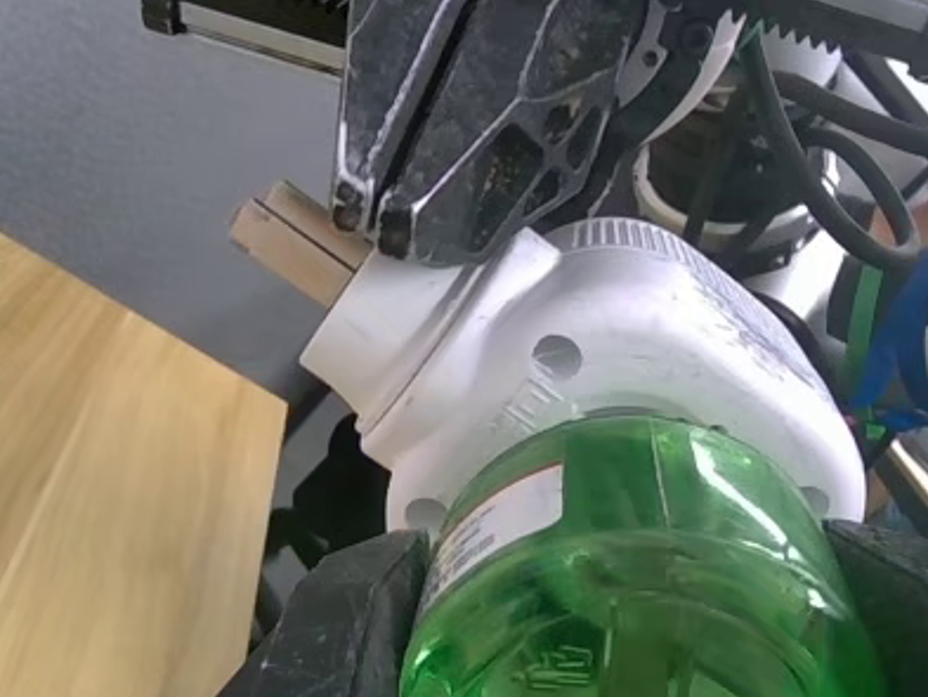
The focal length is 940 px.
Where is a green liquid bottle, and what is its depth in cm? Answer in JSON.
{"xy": [643, 684], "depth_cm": 7.7}
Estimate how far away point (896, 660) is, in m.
0.079
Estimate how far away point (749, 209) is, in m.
0.275
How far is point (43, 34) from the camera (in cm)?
62.6
